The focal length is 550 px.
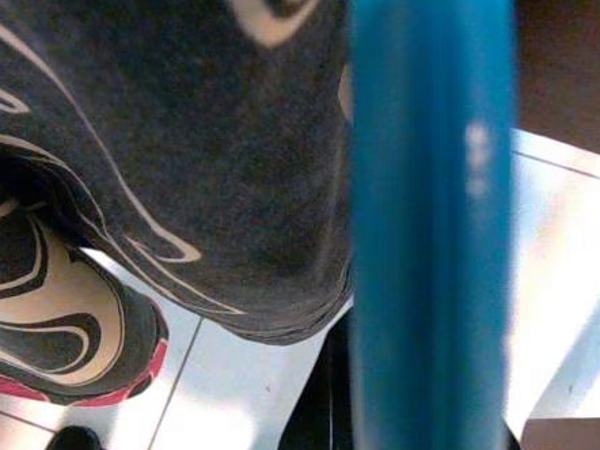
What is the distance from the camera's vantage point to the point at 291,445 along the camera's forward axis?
0.069 metres

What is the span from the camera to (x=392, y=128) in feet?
0.131

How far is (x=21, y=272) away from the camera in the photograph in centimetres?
8.8

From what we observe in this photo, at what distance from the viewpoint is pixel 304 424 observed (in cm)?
7.1

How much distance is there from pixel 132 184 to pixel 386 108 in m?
0.039

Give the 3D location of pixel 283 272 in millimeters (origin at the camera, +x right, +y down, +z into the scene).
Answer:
(-2, 7, 85)

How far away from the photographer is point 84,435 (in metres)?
0.610

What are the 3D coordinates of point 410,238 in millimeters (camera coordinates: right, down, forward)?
(9, 1, 42)

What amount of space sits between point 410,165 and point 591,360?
0.731 meters

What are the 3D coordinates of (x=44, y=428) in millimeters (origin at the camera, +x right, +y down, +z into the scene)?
(-286, 228, 621)

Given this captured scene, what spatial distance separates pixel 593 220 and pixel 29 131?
77.1 centimetres

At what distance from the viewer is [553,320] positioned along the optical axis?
67.4cm

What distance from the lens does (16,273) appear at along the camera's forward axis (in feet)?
0.287

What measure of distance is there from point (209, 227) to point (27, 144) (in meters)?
0.024

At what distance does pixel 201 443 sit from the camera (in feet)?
2.012

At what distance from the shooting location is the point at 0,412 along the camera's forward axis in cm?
62.7

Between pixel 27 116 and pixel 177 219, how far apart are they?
20mm
